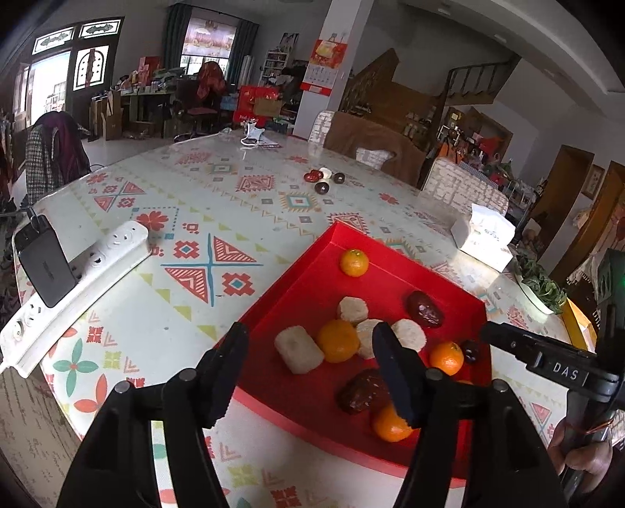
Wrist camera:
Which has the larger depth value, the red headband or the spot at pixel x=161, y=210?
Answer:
can't see any red headband
Work out how far the tissue box at pixel x=484, y=238 is from the spot at pixel x=266, y=355. A rough figure will do. Write numbers in words.
Answer:
forty-six centimetres
how far is it the spot at pixel x=352, y=83 to the pale chunk at pixel x=299, y=349
A rough figure will do. Write numbers in words.
Answer:
three hundred seventy-three centimetres
